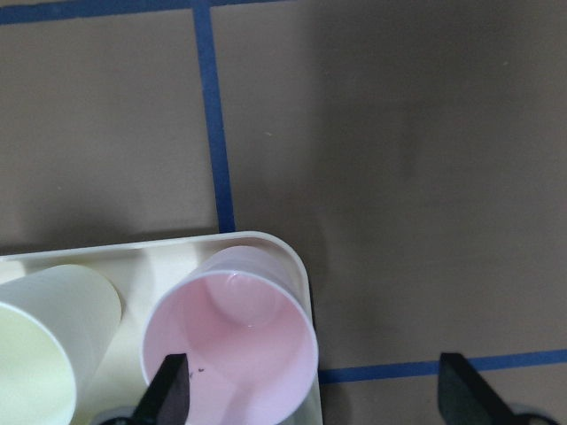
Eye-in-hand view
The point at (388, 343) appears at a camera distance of 26.9 centimeters.
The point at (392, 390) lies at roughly 27.5 centimeters from the camera.
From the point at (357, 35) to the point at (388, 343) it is 19.1 centimeters.
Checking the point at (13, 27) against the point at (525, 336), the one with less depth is the point at (13, 27).
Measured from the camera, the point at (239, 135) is 24.3 centimeters away.
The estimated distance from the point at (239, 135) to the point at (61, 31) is 11.5 centimeters.
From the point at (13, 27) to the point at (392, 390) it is 32.0 centimeters.
